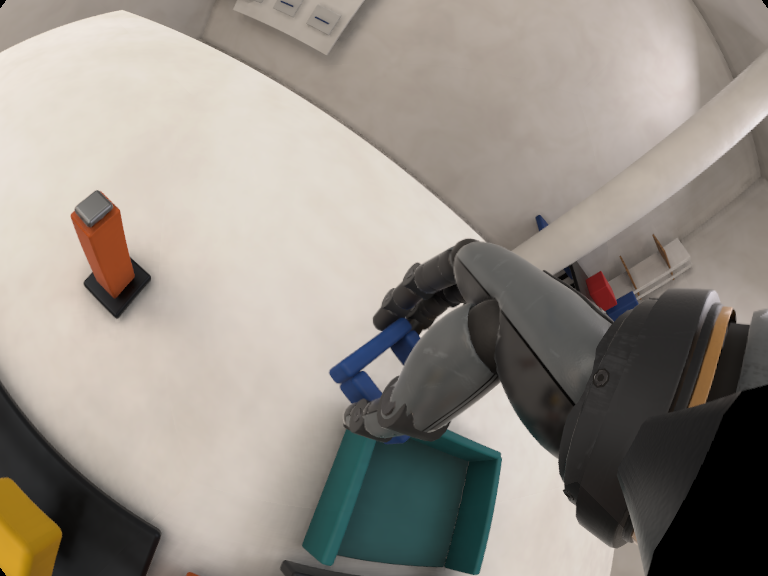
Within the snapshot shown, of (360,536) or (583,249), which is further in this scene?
(583,249)

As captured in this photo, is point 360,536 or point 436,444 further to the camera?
point 436,444

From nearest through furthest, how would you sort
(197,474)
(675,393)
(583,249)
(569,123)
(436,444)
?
(675,393), (197,474), (436,444), (583,249), (569,123)

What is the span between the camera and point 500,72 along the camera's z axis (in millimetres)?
1491

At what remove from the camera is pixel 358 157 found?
1.527 ft

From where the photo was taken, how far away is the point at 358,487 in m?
0.172

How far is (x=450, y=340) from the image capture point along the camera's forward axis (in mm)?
86

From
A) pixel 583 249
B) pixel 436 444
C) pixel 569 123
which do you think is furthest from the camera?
pixel 569 123

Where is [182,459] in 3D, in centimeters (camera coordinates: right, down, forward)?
(-14.9, 12.7, 14.8)

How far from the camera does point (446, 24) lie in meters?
1.343

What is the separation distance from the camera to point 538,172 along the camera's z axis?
1924 millimetres

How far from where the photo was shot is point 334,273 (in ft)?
1.040

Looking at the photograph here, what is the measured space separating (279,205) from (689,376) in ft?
1.169

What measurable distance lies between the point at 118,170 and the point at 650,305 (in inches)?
16.15

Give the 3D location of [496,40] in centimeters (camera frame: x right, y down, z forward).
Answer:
(76.7, -168.9, 132.8)

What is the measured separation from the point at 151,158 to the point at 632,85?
8.583 feet

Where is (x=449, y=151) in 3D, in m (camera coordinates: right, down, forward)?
(0.518, -1.080, 2.051)

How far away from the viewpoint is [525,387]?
6.0cm

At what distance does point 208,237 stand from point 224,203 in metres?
0.051

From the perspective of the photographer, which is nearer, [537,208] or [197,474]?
[197,474]

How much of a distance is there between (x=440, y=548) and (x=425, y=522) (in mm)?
43

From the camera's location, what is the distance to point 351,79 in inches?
71.34

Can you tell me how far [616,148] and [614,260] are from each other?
1.134 m
